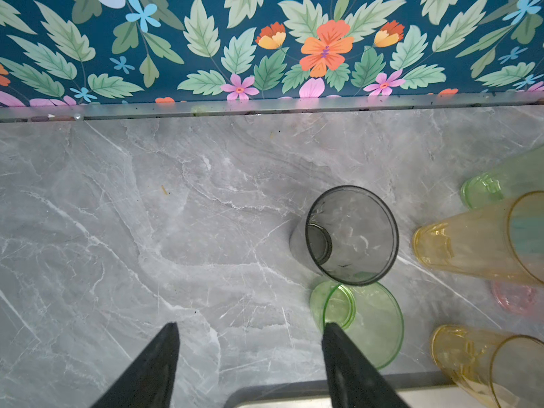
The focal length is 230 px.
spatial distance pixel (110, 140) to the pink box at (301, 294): No pink box in this image.
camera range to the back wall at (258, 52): 12.7 in.
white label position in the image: White label not visible.
